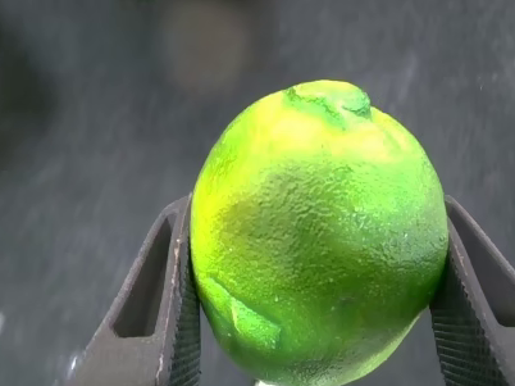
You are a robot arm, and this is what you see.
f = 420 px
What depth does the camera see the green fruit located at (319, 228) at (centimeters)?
From the lens, the green fruit located at (319, 228) is about 7.2 centimeters away.
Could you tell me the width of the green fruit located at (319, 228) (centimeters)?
The green fruit located at (319, 228) has a width of 5.5 centimeters.
